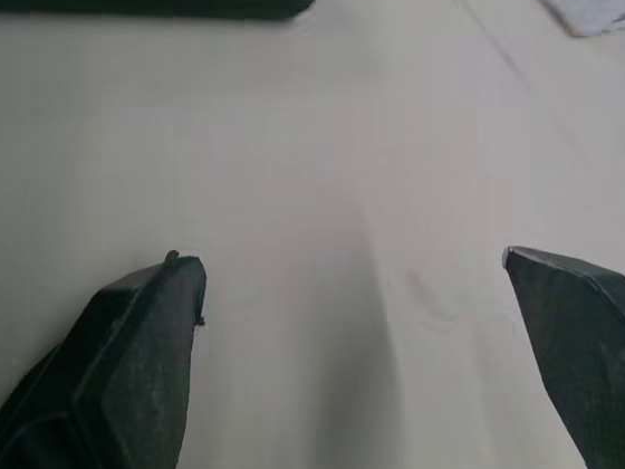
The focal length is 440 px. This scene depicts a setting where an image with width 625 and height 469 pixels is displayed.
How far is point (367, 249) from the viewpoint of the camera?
134 millimetres

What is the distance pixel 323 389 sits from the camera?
104 millimetres

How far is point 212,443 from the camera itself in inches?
3.38

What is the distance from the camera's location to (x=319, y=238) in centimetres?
12.8

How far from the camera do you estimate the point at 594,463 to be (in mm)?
68

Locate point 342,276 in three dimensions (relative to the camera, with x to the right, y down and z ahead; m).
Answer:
(0.008, 0.012, 0.124)

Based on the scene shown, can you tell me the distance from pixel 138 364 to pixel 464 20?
282 millimetres

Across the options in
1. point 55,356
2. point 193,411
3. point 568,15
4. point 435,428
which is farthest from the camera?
point 568,15

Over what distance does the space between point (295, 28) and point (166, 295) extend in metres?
0.133

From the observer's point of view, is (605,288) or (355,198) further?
(355,198)

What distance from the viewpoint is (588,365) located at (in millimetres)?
69

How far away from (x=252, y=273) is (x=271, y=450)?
4.1 centimetres

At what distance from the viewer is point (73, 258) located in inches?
3.63

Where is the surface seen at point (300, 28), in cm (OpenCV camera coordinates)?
(-0.5, -8.1, 17.2)

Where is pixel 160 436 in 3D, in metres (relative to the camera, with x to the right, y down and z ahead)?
(-0.023, 0.031, 0.067)

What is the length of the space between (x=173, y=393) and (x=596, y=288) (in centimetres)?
7.0

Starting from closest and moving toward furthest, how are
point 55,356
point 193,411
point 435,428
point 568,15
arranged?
1. point 55,356
2. point 193,411
3. point 435,428
4. point 568,15

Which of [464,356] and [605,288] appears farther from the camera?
[464,356]

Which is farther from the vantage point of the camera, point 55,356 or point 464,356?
point 464,356

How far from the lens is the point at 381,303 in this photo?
12.6cm

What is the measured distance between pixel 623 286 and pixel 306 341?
68 mm

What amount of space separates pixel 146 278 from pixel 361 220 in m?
0.078

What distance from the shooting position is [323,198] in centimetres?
13.7
